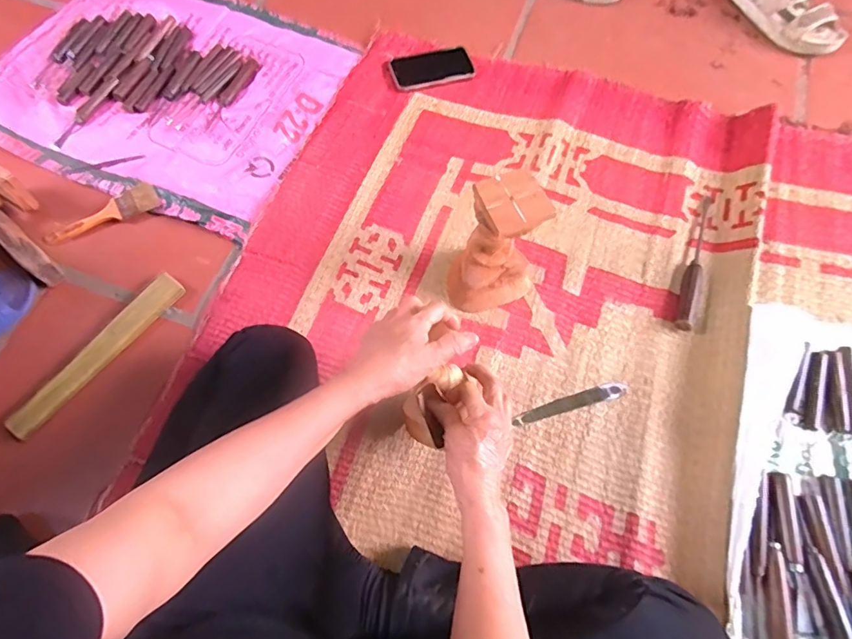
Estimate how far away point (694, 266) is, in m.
0.73
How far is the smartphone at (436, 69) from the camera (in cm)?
89.6
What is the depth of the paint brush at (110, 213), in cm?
79.0
